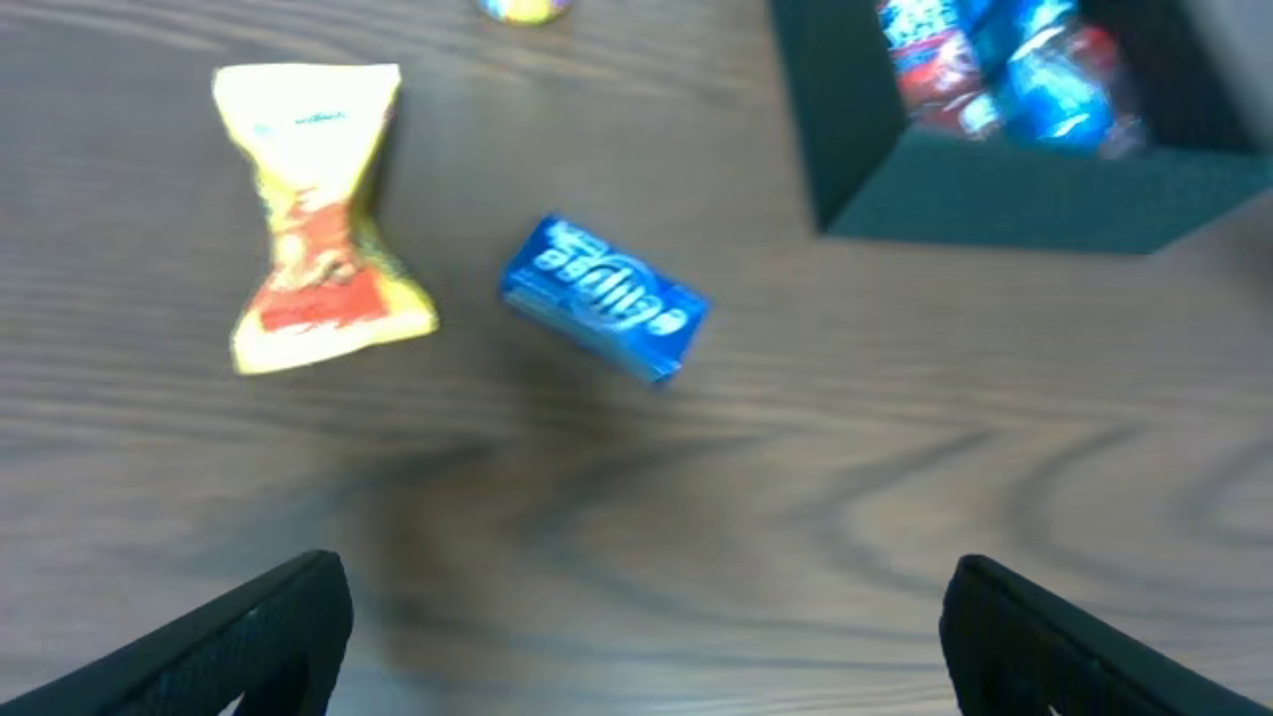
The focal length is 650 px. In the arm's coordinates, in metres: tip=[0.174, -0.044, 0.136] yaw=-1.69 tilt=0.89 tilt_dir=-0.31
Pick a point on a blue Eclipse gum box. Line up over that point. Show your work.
Blue Eclipse gum box: at (577, 285)
Where the gripper would land: (541, 618)
Gap right in the picture ≈ 0.004 m
Gap up in the picture ≈ 0.120 m
Picture right, in the arm's axes = (cos(yaw), sin(yaw)) = (cos(-1.69), sin(-1.69)) = (-0.119, -0.993)
Picture up, in the arm's axes = (-sin(yaw), cos(yaw)) = (0.993, -0.119)
Move = gap right · picture right + gap up · picture up = 0.004 · (-0.119, -0.993) + 0.120 · (0.993, -0.119) = (0.119, -0.018) m
Target = tip + move = (0.174, -0.044) + (0.119, -0.018) = (0.293, -0.062) m
Distance to move = √(0.119² + (-0.018)²) = 0.120 m
Lined up already (within 0.02 m)? 0.120 ≥ 0.02, so no
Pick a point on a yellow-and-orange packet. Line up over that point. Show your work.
Yellow-and-orange packet: at (339, 305)
Where the gripper would land: (541, 618)
Gap right in the picture ≈ -0.081 m
Gap up in the picture ≈ 0.101 m
Picture right, in the arm's axes = (cos(yaw), sin(yaw)) = (cos(-1.69), sin(-1.69)) = (-0.119, -0.993)
Picture up, in the arm's axes = (-sin(yaw), cos(yaw)) = (0.993, -0.119)
Move = gap right · picture right + gap up · picture up = -0.081 · (-0.119, -0.993) + 0.101 · (0.993, -0.119) = (0.110, 0.068) m
Target = tip + move = (0.174, -0.044) + (0.110, 0.068) = (0.284, 0.024) m
Distance to move = √(0.110² + 0.068²) = 0.129 m
Lined up already (within 0.02 m)? 0.129 ≥ 0.02, so no
